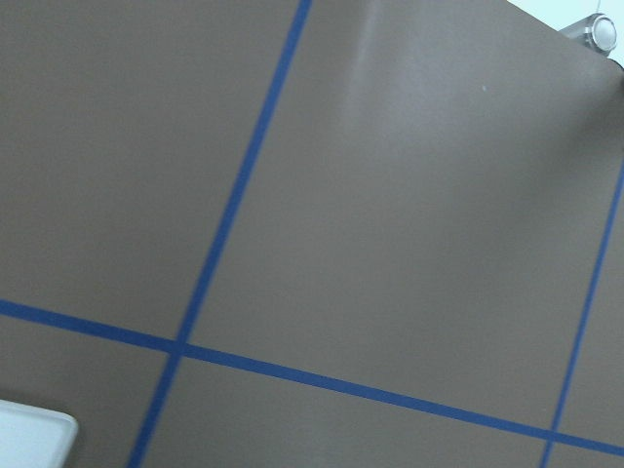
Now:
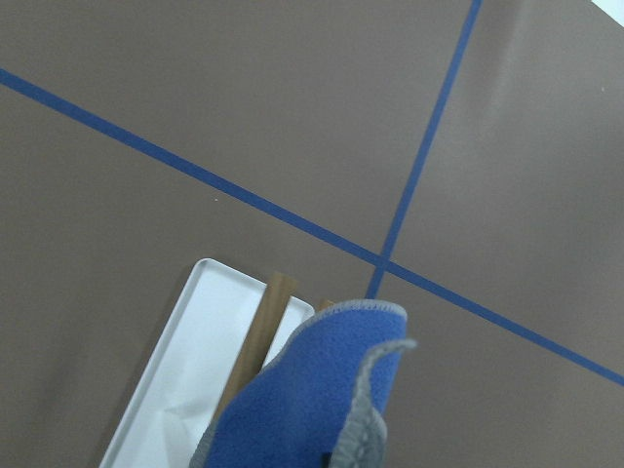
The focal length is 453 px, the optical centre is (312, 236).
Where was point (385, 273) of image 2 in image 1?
[182, 359]
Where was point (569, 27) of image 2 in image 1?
[433, 12]
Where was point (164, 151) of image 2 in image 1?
out of view
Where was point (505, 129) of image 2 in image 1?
[342, 157]
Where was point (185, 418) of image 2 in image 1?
out of view
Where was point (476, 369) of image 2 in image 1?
[312, 448]
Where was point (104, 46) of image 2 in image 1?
out of view
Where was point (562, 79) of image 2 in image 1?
[422, 82]
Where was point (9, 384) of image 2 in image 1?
out of view
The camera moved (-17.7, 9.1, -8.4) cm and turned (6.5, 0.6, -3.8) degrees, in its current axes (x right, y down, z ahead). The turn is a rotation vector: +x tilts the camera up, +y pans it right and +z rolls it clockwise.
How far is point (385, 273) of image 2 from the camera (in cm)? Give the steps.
Match in image 1: (182, 359)
Lens distortion: small
With the camera's turn undone = (182, 359) rotated by (-6.5, -0.6, 3.8) degrees = (162, 407)
Parallax in x = 162 - 385 = -223 px
Pixels from centre = 162 - 312 = -150 px
Depth = (focal length * move right - pixels from centre * move ahead) / parallax = (453 * (-17.7) - (-150) * (-8.4)) / (-223) = (-8018.1 - 1260) / (-223) = -9278.1 / (-223) = 41.6 cm
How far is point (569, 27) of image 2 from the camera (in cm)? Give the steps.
Match in image 1: (433, 12)
Lens distortion: small
With the camera's turn undone = (433, 12) rotated by (-6.5, -0.6, 3.8) degrees = (435, 81)
Parallax in x = 435 - 569 = -134 px
Pixels from centre = 435 - 312 = 123 px
Depth = (focal length * move right - pixels from centre * move ahead) / parallax = (453 * (-17.7) - 123 * (-8.4)) / (-134) = (-8018.1 - (-1033.2)) / (-134) = -6984.9 / (-134) = 52.1 cm
